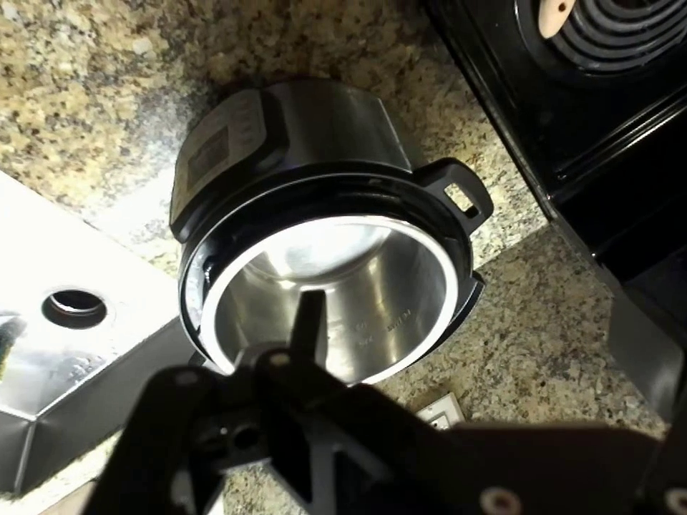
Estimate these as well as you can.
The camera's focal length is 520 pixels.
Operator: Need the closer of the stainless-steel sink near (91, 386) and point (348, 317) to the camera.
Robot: point (348, 317)
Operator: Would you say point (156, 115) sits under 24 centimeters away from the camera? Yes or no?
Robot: no
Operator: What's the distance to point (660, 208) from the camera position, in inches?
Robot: 19.5 inches
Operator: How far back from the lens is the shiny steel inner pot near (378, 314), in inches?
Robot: 19.2 inches
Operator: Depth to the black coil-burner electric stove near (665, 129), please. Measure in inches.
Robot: 20.7 inches
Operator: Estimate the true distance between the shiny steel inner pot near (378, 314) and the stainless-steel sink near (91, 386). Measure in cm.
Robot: 65.7 centimeters
